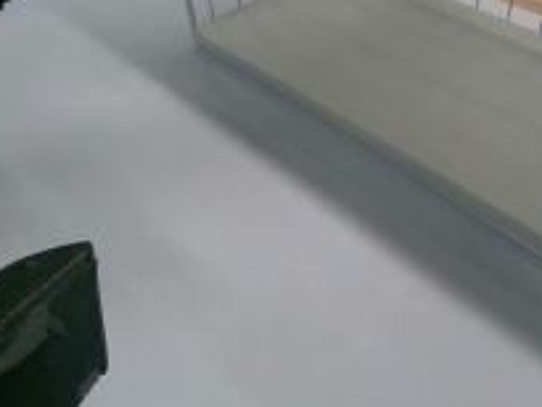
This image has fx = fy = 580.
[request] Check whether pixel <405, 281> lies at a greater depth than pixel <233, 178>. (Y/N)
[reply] N.
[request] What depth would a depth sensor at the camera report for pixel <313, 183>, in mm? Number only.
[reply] 313
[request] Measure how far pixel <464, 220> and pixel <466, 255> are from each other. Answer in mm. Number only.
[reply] 22
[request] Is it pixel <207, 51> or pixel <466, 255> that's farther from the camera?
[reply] pixel <207, 51>
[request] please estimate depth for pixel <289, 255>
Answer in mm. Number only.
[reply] 280
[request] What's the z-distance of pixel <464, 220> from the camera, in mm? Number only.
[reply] 281
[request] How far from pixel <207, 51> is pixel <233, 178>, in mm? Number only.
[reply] 128
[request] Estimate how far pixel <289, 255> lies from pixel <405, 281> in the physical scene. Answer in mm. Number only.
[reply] 58
